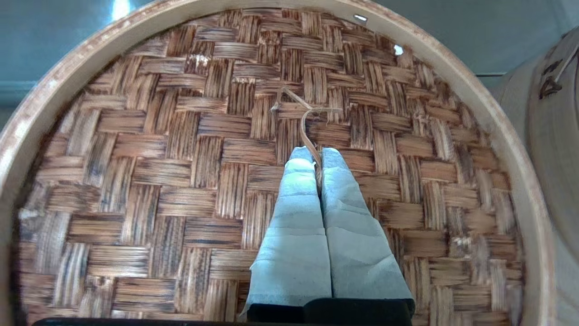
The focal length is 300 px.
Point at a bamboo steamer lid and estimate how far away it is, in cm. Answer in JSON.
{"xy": [143, 208], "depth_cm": 14.4}
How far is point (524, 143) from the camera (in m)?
0.229
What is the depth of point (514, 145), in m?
0.179
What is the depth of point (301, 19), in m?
0.197
